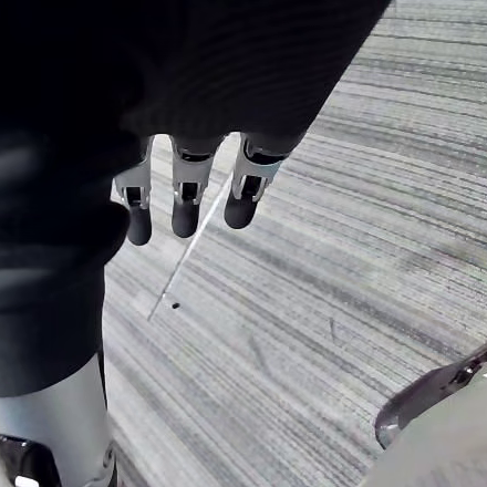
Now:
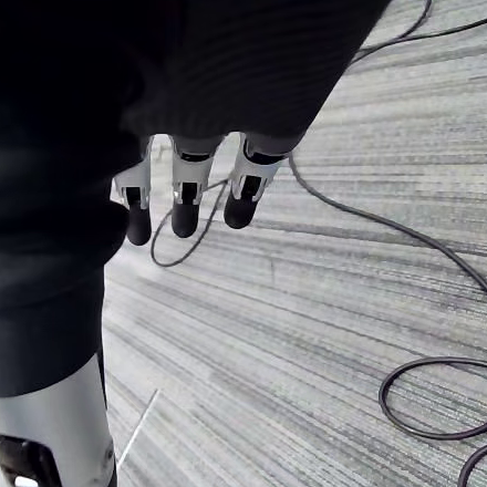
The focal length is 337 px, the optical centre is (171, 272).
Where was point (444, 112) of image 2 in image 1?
out of view
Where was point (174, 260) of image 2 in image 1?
hidden
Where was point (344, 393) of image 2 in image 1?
[475, 108]
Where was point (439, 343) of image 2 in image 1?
out of view
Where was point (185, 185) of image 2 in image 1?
on the gripper
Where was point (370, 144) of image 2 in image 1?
out of view
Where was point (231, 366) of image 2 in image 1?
[333, 113]
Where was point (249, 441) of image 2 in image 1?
[356, 176]
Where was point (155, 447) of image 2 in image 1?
hidden
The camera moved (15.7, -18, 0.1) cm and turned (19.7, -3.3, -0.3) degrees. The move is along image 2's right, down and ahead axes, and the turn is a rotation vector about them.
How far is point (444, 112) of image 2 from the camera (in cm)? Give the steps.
In image 1: out of view, so can't triangulate
Depth by eye ≈ 42.3 cm
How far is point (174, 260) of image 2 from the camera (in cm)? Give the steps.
In image 1: hidden, so can't triangulate
Depth by eye ≈ 64.6 cm
